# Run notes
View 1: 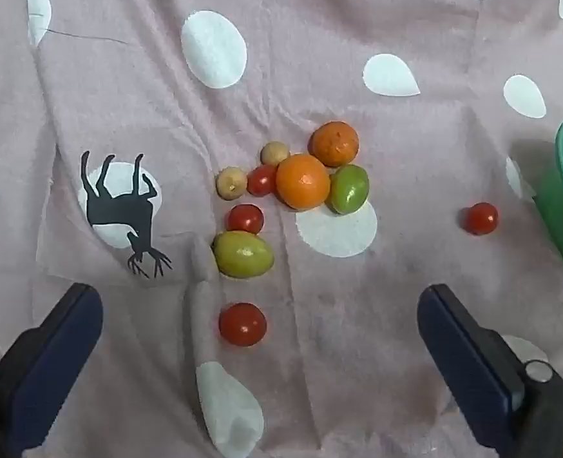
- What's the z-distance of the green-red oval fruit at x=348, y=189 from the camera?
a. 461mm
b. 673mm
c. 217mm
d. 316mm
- d
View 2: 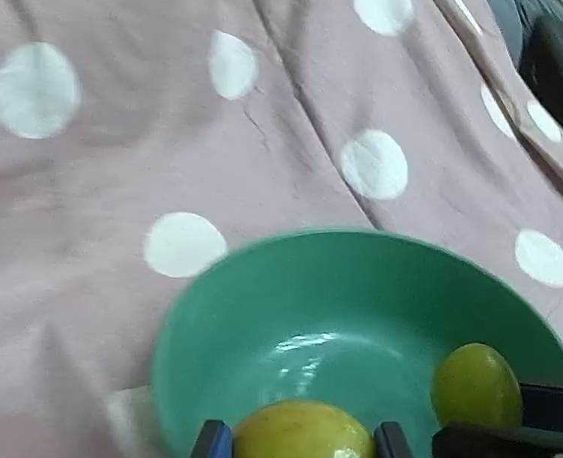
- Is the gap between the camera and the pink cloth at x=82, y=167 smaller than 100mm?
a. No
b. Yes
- a
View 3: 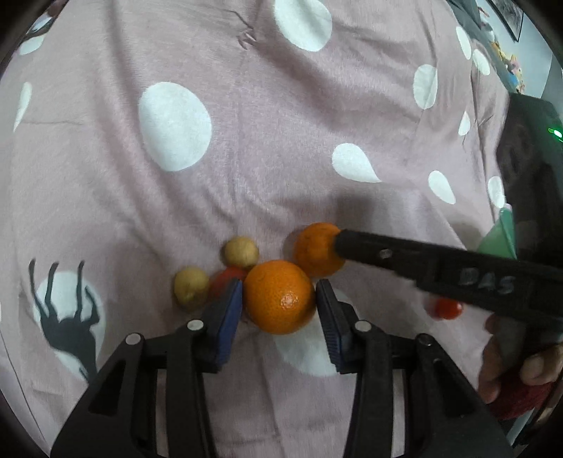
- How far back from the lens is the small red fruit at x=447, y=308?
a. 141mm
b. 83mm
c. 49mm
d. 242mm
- a
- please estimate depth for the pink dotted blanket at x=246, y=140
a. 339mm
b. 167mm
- b
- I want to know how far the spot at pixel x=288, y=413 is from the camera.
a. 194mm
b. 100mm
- b
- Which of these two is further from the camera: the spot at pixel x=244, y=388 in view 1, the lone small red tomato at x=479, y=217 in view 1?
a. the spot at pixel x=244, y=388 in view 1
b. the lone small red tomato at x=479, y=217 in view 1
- b
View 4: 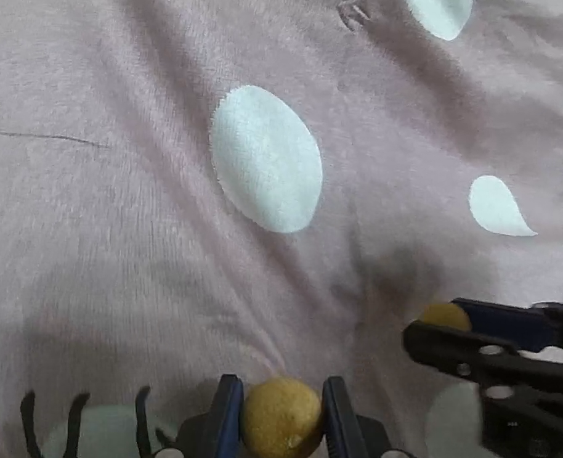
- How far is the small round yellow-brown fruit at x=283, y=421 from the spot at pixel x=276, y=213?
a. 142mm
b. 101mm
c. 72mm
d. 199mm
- b
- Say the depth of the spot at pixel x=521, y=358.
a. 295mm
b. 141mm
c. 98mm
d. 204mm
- c
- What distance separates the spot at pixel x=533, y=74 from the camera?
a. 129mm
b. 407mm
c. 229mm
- c
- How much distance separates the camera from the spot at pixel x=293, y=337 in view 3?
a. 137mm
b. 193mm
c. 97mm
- a
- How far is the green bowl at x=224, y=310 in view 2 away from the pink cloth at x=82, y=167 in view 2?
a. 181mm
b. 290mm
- a
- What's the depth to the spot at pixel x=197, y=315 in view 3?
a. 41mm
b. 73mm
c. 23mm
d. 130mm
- d
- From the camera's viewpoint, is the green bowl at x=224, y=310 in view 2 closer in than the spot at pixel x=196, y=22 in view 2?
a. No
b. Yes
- b
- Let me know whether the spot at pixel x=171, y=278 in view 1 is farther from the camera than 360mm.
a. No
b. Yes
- a
